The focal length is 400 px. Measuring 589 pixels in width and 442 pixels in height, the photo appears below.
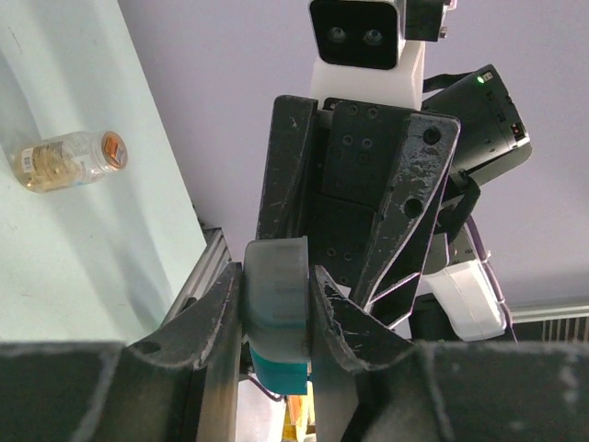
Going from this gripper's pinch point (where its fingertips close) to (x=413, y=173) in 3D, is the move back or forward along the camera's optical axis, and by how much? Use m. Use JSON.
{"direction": "forward", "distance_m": 0.028}

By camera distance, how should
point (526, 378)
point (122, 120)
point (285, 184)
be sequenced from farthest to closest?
1. point (122, 120)
2. point (285, 184)
3. point (526, 378)

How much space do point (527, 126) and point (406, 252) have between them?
1.965ft

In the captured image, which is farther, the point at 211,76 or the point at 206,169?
the point at 206,169

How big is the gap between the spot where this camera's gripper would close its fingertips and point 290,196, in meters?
0.052

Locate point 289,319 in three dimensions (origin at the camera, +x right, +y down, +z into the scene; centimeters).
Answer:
(-0.2, 3.0, 12.1)

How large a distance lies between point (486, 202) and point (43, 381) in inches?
31.45

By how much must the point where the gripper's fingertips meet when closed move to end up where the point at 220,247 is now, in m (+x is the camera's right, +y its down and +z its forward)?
(-0.150, 0.035, 0.676)

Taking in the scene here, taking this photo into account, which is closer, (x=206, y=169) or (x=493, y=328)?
(x=493, y=328)

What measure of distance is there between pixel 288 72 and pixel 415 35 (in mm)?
526

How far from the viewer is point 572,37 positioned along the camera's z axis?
60.2cm

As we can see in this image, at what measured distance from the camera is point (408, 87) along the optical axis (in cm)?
19.9

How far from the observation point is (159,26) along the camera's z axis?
660 mm

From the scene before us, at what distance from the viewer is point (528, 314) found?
812mm

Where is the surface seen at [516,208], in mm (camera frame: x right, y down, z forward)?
(409, -23, 736)

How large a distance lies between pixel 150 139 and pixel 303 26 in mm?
308

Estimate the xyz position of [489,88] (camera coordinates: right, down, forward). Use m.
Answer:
(0.116, -0.079, 0.238)

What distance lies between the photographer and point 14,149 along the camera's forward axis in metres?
0.366

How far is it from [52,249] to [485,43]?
0.661m

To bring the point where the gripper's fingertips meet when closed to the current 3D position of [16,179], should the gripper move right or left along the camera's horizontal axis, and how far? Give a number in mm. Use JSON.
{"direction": "left", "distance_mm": 258}

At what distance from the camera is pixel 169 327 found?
0.279ft

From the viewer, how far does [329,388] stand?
78mm

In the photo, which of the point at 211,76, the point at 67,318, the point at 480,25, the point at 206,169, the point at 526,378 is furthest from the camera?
the point at 206,169

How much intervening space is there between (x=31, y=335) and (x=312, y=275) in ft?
1.141

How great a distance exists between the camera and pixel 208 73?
27.17 inches

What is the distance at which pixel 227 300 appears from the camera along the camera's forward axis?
10.3cm

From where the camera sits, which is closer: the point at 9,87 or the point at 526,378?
the point at 526,378
